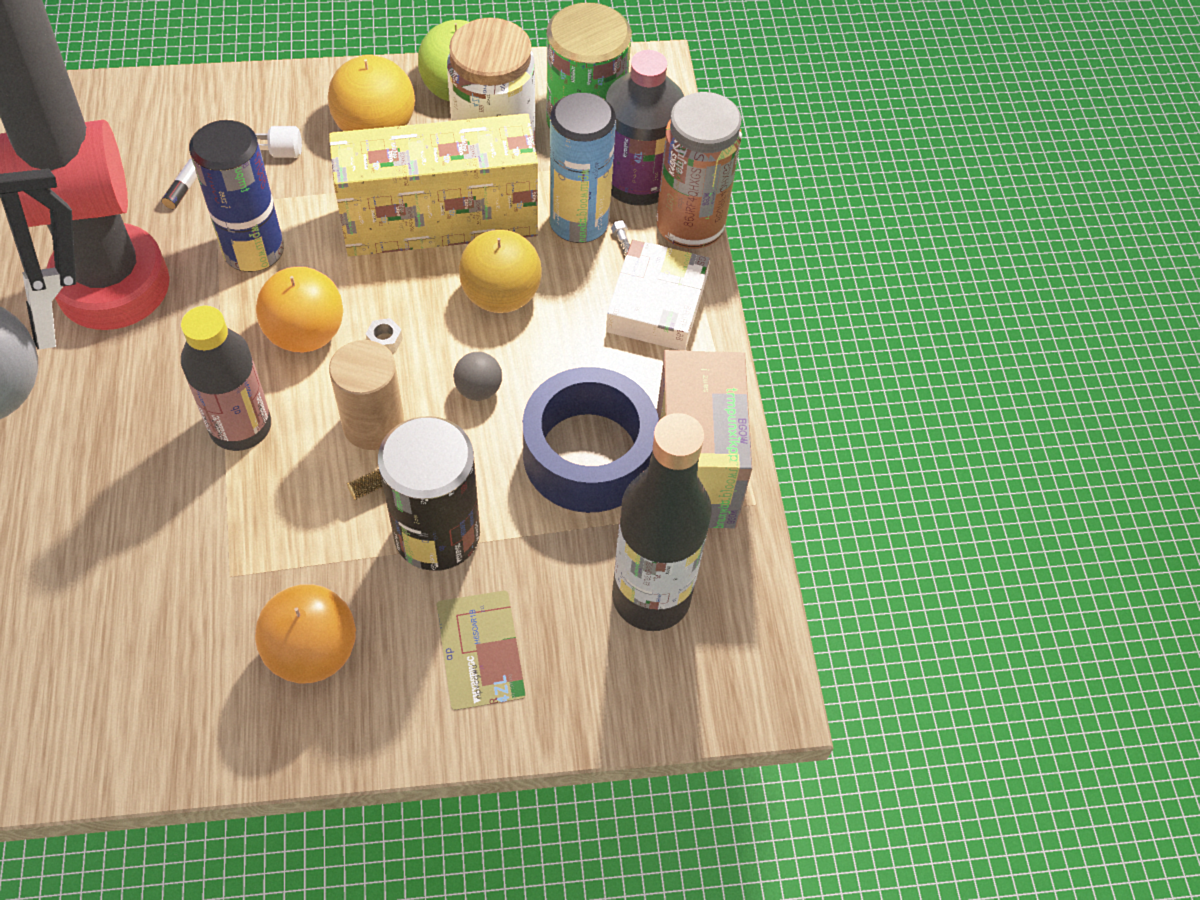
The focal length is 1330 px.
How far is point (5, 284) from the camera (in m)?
1.12
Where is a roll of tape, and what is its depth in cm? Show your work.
Pixel: (587, 400)
Edges: (571, 509), (601, 367)
Apparent size = √((601 - 571)² + (509 - 367)²) = 145 px
Physical size ≈ 11.5 cm
Depth = focal length · physical size / apparent size = 1330 · 11.5 / 145 = 105.5 cm
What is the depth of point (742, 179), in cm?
216.6
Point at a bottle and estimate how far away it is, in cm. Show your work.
Pixel: (223, 380)
Edges: (190, 388), (254, 367)
Apparent size = √((254 - 190)² + (388 - 367)²) = 67 px
Physical size ≈ 4.8 cm
Depth = focal length · physical size / apparent size = 1330 · 4.8 / 67 = 95.3 cm
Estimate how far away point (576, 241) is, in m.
1.16
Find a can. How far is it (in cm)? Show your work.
Pixel: (237, 194)
Edges: (206, 205), (268, 186)
Apparent size = √((268 - 206)² + (205 - 186)²) = 65 px
Physical size ≈ 5.2 cm
Depth = focal length · physical size / apparent size = 1330 · 5.2 / 65 = 106.4 cm
